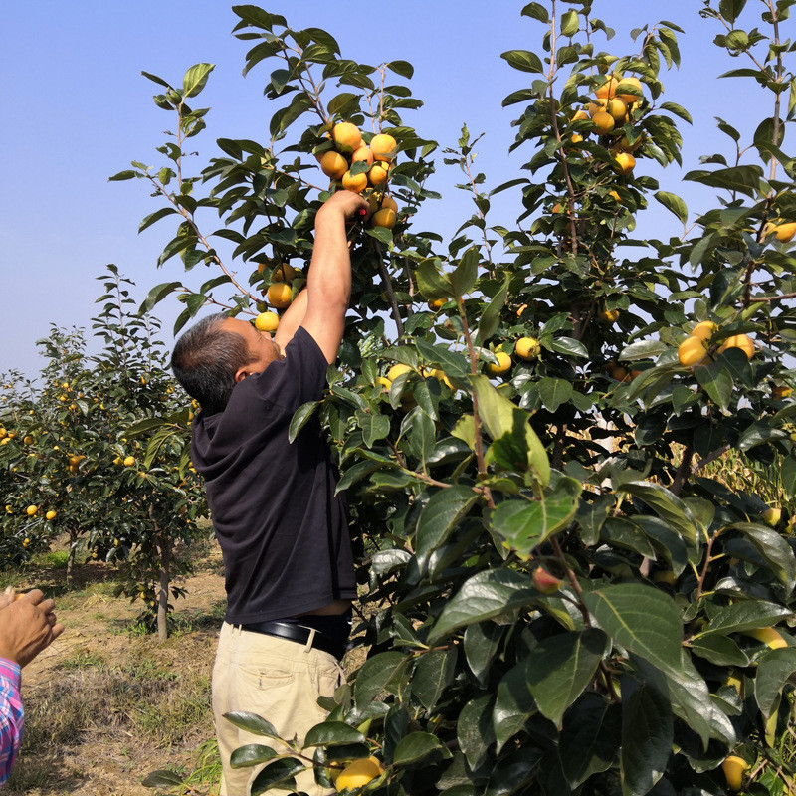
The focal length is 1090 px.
The camera is separated from pixel (x=280, y=321) by 9 feet.
The camera sees the dark blue t-shirt at (x=275, y=494) at a depth of 8 feet.
The depth of pixel (x=253, y=463) is 8 feet.
